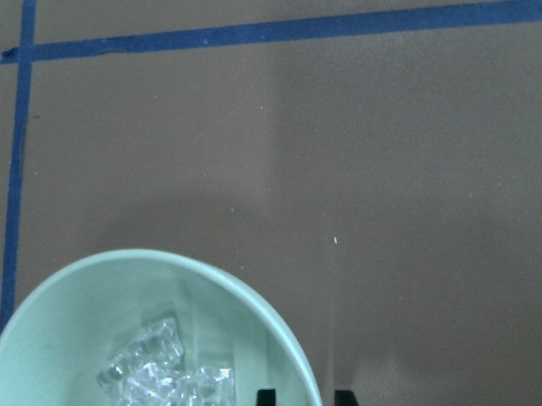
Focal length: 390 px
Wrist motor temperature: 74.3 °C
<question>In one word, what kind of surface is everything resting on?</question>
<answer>Table</answer>
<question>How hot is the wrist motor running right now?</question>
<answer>74.3 °C</answer>
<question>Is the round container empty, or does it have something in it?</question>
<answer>It has something in it</answer>
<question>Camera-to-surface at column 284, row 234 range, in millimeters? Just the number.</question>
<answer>184</answer>
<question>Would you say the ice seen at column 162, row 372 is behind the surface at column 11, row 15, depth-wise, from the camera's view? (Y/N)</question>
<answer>N.</answer>
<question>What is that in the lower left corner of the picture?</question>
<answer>It's a pale green bowl holding some clear, chunky pieces.</answer>
